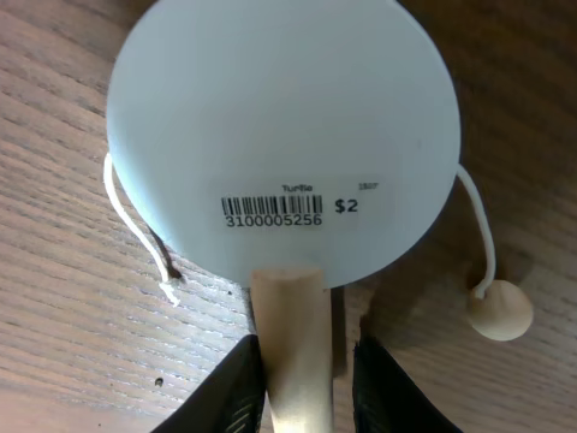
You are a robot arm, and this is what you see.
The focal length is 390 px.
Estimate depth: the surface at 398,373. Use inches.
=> Somewhere near 2.8 in.
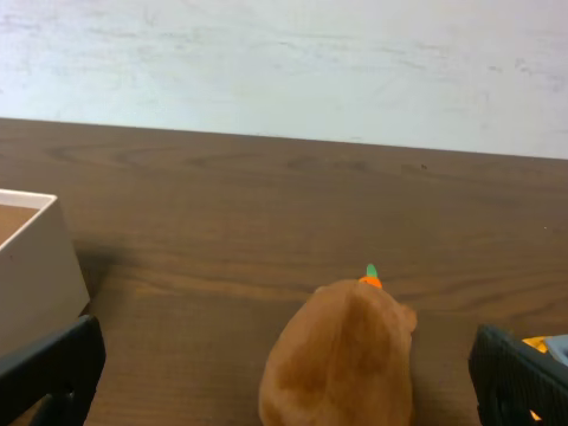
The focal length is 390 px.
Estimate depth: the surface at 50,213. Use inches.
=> Somewhere near 10.0 in.
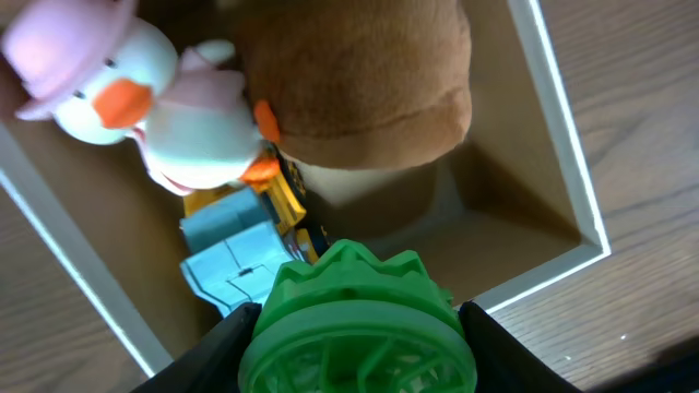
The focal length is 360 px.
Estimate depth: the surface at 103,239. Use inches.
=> Somewhere near 5.5 in.
